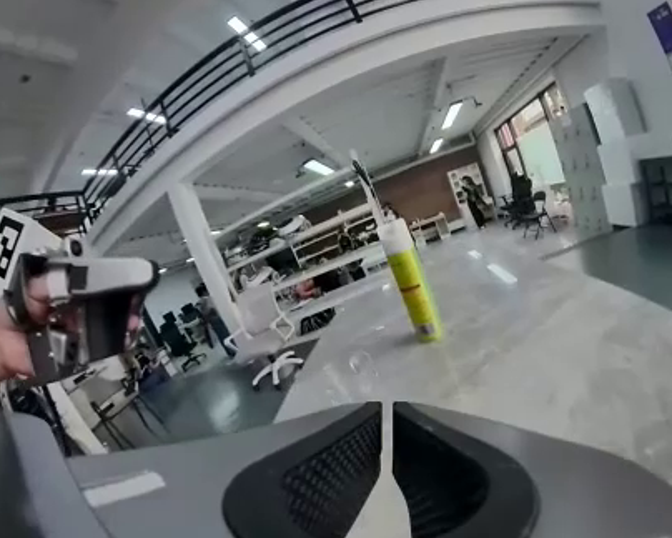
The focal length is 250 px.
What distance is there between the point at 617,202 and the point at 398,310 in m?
3.299

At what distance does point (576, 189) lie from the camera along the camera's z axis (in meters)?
2.488

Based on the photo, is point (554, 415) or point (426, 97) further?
point (426, 97)

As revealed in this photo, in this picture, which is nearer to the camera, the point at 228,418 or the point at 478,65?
the point at 228,418

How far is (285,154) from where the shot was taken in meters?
4.016

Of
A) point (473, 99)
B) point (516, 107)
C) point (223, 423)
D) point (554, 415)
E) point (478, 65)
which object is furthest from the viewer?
point (516, 107)

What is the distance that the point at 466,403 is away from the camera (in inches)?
10.68

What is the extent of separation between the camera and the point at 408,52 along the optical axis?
189.9 cm

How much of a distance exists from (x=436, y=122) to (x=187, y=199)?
441.4 centimetres

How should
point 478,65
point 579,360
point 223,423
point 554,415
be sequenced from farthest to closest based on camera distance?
1. point 478,65
2. point 223,423
3. point 579,360
4. point 554,415

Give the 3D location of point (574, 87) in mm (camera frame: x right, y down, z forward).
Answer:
(3151, -2663, 2087)

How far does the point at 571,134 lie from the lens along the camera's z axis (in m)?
2.191

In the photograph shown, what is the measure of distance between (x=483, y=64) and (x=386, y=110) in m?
1.617

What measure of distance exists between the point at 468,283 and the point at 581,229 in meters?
3.872

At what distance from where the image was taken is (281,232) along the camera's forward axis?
2869 mm

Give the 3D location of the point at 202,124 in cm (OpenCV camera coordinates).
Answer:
(-150.4, -155.7, 248.6)

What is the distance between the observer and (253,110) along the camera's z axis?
2.400 meters

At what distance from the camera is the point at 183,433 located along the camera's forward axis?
209.6 centimetres

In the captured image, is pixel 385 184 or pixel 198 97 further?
pixel 385 184

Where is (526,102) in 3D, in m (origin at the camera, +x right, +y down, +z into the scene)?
(3.550, -3.393, 3.544)

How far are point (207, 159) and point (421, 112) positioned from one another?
3.580 metres

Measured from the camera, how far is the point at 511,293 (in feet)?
1.531

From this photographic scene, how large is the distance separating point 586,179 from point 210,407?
5346 mm
